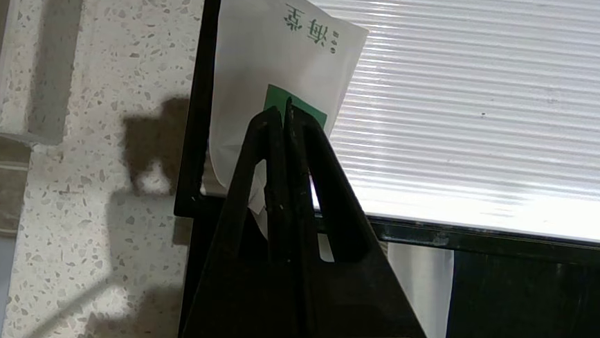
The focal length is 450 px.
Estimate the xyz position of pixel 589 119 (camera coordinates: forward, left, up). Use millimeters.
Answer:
(189, -112, 20)

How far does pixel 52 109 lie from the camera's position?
8.68 inches

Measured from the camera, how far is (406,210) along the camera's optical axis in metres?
0.179

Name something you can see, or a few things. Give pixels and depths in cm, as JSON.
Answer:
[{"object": "short white packet", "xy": [279, 63], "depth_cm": 14.0}]

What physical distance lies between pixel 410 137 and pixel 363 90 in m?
0.026

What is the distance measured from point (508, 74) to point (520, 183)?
4.3 cm

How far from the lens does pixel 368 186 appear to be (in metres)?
0.179

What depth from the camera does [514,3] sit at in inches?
7.57

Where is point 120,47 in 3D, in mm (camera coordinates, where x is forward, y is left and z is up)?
(243, 102, 69)

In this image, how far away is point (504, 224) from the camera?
0.182 meters

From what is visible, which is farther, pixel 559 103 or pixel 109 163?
pixel 109 163

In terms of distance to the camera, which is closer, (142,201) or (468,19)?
(468,19)

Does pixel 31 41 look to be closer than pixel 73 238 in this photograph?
Yes

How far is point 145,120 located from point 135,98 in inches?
0.56

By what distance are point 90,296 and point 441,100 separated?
197 millimetres

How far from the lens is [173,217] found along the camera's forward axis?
238 millimetres

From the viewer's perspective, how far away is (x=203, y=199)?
174 mm

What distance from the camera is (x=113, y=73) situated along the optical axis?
24.1 cm
